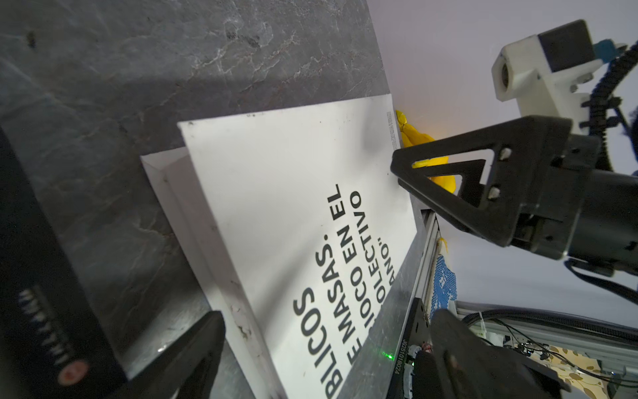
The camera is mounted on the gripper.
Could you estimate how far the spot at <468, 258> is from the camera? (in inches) 21.2
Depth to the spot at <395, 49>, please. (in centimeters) 38.5
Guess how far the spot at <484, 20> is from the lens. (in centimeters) 33.3
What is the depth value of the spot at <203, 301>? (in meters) 0.119
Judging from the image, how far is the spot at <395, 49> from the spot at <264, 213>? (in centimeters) 40.2
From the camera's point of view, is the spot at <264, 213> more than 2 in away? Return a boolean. true
